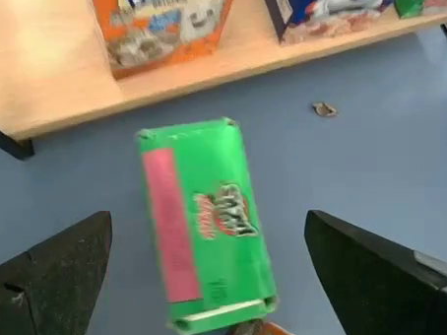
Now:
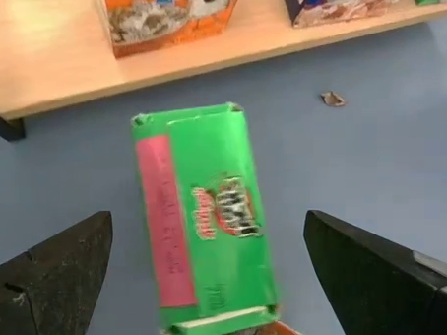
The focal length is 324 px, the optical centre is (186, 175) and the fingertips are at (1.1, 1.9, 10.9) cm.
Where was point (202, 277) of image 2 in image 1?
[204, 273]
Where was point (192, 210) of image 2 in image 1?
[194, 214]
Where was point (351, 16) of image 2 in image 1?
[335, 32]
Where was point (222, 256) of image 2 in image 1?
[222, 254]
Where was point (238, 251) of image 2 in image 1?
[236, 249]
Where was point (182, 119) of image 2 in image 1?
[182, 133]
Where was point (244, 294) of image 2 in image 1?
[243, 287]
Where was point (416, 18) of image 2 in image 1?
[402, 30]
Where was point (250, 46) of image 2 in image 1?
[240, 64]
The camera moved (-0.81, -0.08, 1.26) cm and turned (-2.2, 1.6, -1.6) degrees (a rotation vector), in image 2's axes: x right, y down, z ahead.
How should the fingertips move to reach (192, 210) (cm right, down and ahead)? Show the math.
Match in image 1: (194, 214)
Lens distortion: small
Corrected for the turn = (194, 214) rotated by (2.2, -1.6, 1.6) degrees = (184, 202)
Disparity in x = 184 - 192 = -8 px, too small to triangulate
Depth by eye ≈ 10.5 cm
Right of the camera = (x - centre x) · depth / focal length = (192 - 186) · 10.5 / 324 = 0.2 cm
Down from the camera = (y - centre y) · depth / focal length = (210 - 175) · 10.5 / 324 = 1.1 cm
From the fingertips = (right, down, depth) - fingertips = (0.2, 1.1, 10.5) - (1.1, 1.9, 10.9) = (-0.9, -0.8, -0.4) cm
Would closing now pinch that exact spot? yes
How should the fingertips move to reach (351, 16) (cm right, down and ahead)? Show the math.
Match in image 1: (335, 32)
Lens distortion: small
Corrected for the turn = (335, 32) rotated by (2.2, -1.6, 1.6) degrees = (331, 23)
Disparity in x = 331 - 351 = -20 px
Pixels from centre = 331 - 186 = 145 px
Depth = (focal length · move right - pixels from centre · move ahead) / disparity = (324 · (-0.81) - 145 · 1.26) / (-20) = (-262.44 - 182.7) / (-20) = -445.14 / (-20) = 22.3 cm
Right of the camera ≈ 11.6 cm
Down from the camera ≈ -11.2 cm
From the fingertips = (right, down, depth) - fingertips = (11.6, -11.2, 22.3) - (1.1, 1.9, 10.9) = (10.5, -13.1, 11.4) cm
Would closing now pinch that exact spot? no
